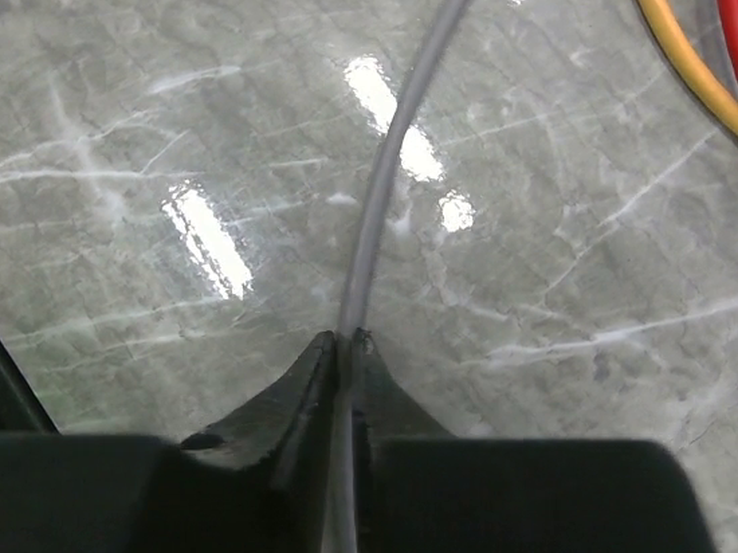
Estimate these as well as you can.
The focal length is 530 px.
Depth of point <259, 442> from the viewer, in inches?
2.9 inches
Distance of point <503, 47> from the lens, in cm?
15.1 centimeters
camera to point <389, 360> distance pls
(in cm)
15.2 centimeters
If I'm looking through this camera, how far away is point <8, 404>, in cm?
15.1 centimeters
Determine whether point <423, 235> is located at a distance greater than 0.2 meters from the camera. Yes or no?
no
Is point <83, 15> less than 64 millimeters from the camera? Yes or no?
no
